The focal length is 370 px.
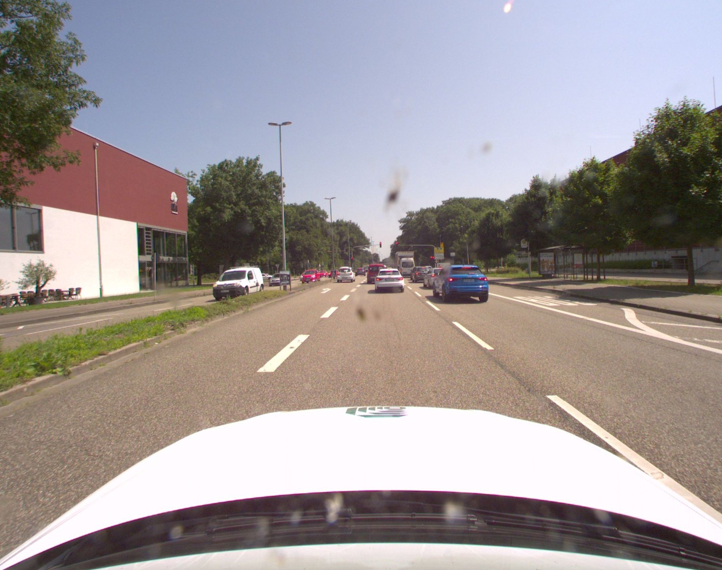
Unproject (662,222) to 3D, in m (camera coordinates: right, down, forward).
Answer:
(12.72, -2.62, 15.05)

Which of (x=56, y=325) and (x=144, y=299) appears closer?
(x=56, y=325)

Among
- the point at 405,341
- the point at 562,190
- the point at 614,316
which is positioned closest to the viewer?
the point at 405,341

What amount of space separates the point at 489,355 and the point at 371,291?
55.6 feet

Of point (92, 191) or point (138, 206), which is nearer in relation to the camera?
point (92, 191)

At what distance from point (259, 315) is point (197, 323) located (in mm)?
2426

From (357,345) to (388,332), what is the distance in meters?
1.52

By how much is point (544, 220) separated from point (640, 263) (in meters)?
10.5

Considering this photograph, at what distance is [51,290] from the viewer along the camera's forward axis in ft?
91.9

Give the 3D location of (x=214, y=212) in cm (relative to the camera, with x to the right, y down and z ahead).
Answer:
(-1579, -780, 3996)

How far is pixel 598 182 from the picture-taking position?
22231mm

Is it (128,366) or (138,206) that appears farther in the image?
(138,206)

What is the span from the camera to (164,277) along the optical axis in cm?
4403

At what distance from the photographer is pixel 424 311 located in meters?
12.6

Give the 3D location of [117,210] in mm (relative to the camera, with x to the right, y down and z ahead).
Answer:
(-23726, -7221, 36339)

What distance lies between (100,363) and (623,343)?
9385 mm

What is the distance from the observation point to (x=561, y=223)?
24.6 meters

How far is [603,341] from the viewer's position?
7.13m

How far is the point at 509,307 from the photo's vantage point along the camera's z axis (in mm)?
13456

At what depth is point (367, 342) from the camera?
758 cm

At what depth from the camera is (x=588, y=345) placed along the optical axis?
691cm

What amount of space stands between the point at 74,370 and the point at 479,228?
4622 cm

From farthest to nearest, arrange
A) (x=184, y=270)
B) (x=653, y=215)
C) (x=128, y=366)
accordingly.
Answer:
1. (x=184, y=270)
2. (x=653, y=215)
3. (x=128, y=366)
